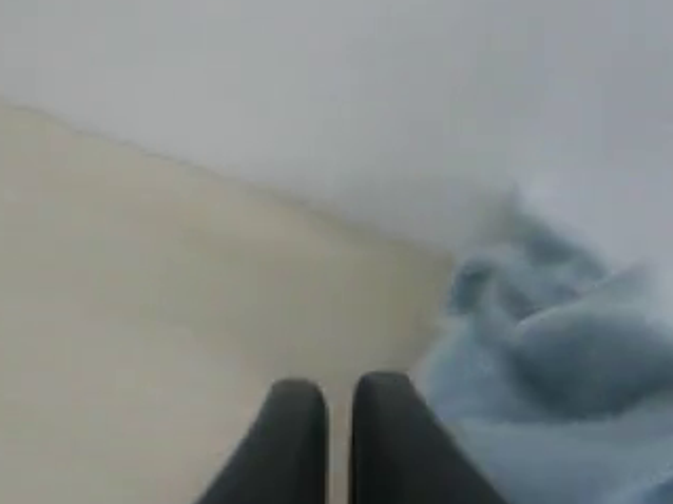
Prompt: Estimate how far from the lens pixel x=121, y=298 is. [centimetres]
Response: Roughly 49.6 centimetres from the viewpoint.

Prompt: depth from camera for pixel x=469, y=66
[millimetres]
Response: Somewhere near 616 millimetres.

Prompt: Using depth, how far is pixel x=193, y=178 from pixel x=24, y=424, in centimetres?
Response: Approximately 28.0 centimetres.

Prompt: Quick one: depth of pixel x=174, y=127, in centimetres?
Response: The camera is 65.2 centimetres from pixel x=174, y=127.

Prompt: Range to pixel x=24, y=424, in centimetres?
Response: It's roughly 38.9 centimetres from the lens.

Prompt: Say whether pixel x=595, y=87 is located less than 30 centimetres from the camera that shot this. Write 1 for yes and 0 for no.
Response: 0

